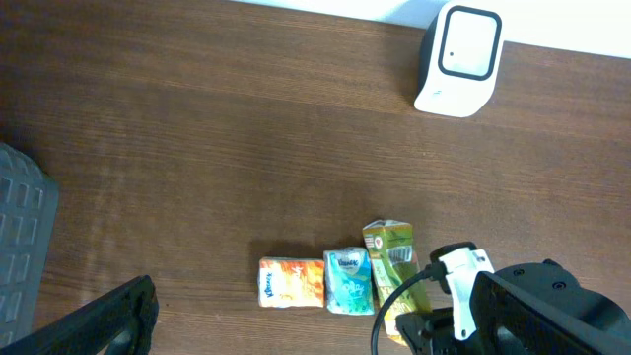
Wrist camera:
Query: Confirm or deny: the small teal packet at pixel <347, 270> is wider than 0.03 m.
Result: Yes
